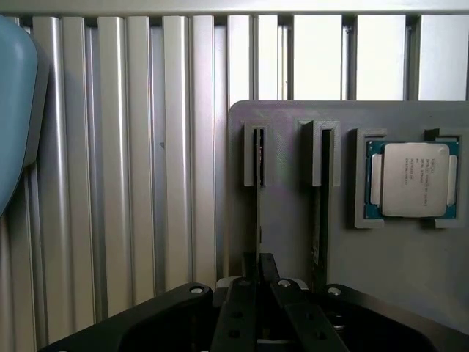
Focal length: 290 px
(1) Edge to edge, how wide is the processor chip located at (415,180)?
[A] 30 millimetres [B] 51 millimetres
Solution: B
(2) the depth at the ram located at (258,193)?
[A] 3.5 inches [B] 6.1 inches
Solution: B
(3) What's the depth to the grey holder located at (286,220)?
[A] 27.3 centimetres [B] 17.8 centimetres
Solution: B
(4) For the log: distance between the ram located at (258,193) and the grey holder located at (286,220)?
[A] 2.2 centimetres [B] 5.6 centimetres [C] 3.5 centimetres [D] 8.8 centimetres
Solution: C
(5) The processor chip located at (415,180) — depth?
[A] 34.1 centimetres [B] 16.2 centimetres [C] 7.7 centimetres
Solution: B
